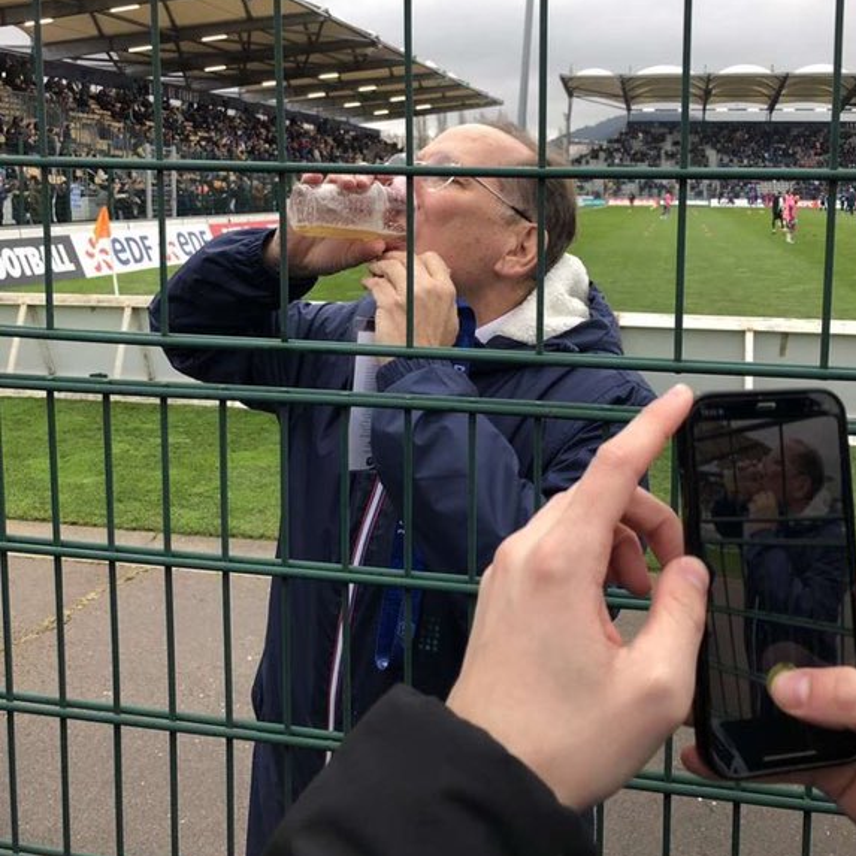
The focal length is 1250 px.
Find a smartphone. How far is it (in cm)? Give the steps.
Pixel: (770, 569)
Edges: (770, 390), (773, 773)
Size in the image = sqrt((773 - 770)**2 + (773 - 390)**2) = 383 px
True size ~ 14.3 cm
Depth = focal length * true size / size in the image = 1250 * 14.3 / 383 = 46.7 cm
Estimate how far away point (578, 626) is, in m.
0.41
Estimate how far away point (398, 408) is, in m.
0.64
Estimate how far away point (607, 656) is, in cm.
41.5
